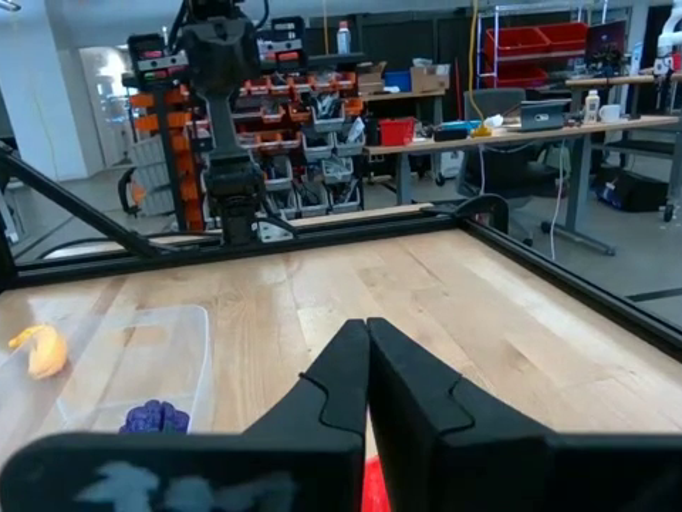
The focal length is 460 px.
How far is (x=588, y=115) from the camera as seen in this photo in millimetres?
2677

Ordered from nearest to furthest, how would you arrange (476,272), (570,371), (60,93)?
(570,371)
(476,272)
(60,93)

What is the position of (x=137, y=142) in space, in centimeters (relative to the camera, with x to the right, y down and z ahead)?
(-118.3, -65.3, 261.4)

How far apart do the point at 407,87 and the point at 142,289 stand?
3.42 meters

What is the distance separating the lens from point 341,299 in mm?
554

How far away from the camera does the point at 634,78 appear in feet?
10.77

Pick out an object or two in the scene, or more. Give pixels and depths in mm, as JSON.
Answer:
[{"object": "grapes", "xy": [157, 418], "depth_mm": 294}]

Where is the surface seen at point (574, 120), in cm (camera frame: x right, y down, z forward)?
(131.5, -76.5, 266.1)

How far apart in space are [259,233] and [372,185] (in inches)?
130.77

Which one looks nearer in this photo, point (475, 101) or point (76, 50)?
point (475, 101)

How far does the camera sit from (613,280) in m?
2.42

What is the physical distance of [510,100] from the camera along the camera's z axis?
9.212 feet

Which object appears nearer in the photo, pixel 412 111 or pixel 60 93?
pixel 412 111

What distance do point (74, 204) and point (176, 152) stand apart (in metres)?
2.03

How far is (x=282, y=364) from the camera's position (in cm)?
42.8

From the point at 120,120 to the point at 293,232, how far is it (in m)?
4.98

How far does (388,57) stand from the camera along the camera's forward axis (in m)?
3.78

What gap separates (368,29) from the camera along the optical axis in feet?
12.13
